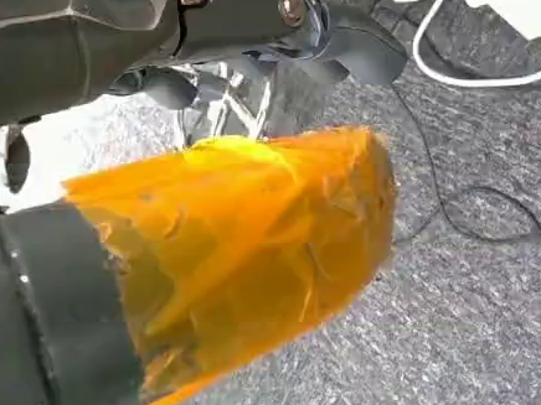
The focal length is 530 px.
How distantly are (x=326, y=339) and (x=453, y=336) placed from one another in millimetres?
216

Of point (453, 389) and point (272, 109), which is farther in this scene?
point (272, 109)

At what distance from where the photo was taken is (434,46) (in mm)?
699

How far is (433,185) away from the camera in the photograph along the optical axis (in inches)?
26.92

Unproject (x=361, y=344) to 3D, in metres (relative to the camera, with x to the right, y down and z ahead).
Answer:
(0.128, 0.201, 0.751)

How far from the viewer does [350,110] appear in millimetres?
810

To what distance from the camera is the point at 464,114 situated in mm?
657

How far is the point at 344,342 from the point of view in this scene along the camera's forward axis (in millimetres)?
776

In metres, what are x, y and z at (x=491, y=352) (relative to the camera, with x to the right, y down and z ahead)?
(0.250, 0.170, 0.602)

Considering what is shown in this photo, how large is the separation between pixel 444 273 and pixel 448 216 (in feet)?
0.232

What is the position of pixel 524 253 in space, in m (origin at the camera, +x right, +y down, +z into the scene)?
(0.277, 0.056, 0.584)

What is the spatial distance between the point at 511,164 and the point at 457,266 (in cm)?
13.8

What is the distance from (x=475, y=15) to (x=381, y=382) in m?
0.488

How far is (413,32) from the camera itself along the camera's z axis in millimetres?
728

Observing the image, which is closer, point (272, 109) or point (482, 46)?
point (482, 46)

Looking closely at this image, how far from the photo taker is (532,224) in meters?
0.580

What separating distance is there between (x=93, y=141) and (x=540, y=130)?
1240mm

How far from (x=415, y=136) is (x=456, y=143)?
0.065 metres

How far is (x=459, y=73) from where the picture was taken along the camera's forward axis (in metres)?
0.665

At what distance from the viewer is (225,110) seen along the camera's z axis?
100.2cm
